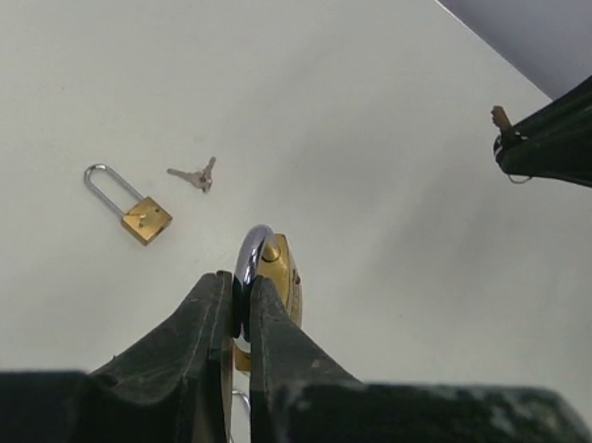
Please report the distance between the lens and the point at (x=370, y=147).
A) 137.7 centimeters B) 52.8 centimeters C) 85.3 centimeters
B) 52.8 centimeters
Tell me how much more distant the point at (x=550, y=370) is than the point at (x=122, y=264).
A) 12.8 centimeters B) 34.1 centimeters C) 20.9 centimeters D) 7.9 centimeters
A) 12.8 centimeters
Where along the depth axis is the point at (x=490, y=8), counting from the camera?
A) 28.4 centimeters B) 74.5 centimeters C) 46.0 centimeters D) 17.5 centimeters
B) 74.5 centimeters
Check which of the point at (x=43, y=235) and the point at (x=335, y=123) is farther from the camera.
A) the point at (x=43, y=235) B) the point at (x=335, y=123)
B) the point at (x=335, y=123)
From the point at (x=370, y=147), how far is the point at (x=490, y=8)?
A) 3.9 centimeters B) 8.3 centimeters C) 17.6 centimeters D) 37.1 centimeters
D) 37.1 centimeters
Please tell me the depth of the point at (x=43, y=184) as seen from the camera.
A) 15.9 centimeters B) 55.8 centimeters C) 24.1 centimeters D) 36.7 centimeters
D) 36.7 centimeters
